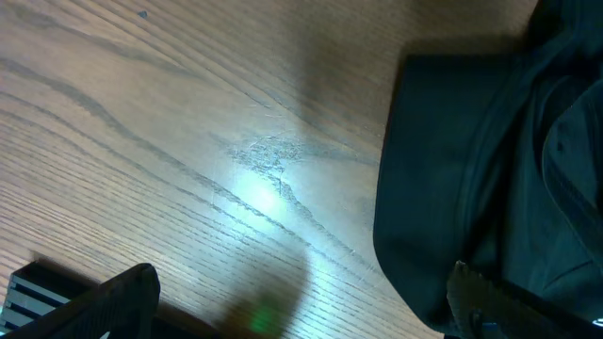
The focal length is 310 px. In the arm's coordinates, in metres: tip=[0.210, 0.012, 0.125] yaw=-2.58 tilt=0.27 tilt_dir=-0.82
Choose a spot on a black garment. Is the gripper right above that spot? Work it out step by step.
Black garment: pixel (491, 188)
Where the gripper would land: (312, 179)
Gap right in the image ≈ 0.131 m
Gap up in the image ≈ -0.003 m
Image right, in the arm's axes = (cos(yaw), sin(yaw)) = (cos(-2.58), sin(-2.58)) = (-0.846, -0.533)
Image up, in the arm's axes = (-sin(yaw), cos(yaw)) = (0.533, -0.846)
Move = gap right × image right + gap up × image up = 0.131 × (-0.846, -0.533) + (-0.003) × (0.533, -0.846) = (-0.112, -0.067) m
Goal = tip + move = (0.210, 0.012) + (-0.112, -0.067) = (0.098, -0.055) m
Distance to move = √((-0.112)² + (-0.067)²) = 0.131 m
Lined up (within 0.02 m)? 0.131 ≥ 0.02, so no
